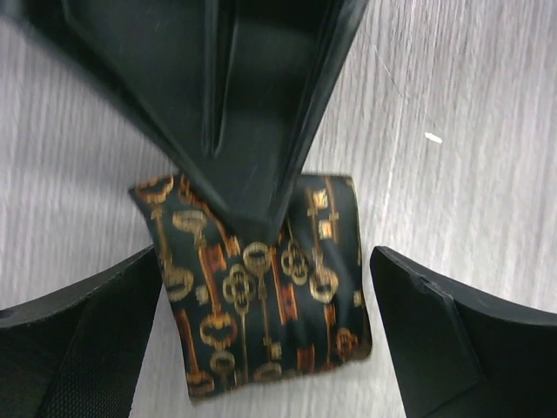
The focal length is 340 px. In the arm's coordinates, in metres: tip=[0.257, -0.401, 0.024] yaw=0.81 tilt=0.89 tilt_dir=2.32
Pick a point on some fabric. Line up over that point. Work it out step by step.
Fabric: pixel (265, 313)
Going straight down, the gripper lands at: (271, 252)
Offset right in the image ≈ -0.005 m
Offset up in the image ≈ -0.015 m
Image right, in the arm's axes = (cos(yaw), sin(yaw)) = (cos(0.81), sin(0.81)) = (0.689, 0.724)
Image up, in the arm's axes = (-sin(yaw), cos(yaw)) = (-0.724, 0.689)
Move = offset right × image right + offset up × image up = -0.005 × (0.689, 0.724) + (-0.015) × (-0.724, 0.689) = (0.007, -0.014) m
Target = tip + move = (0.257, -0.401) + (0.007, -0.014) = (0.264, -0.415) m
Length of the move = √(0.007² + (-0.014)²) = 0.016 m
Lined up before moving (within 0.02 m)? 0.016 < 0.02, so yes
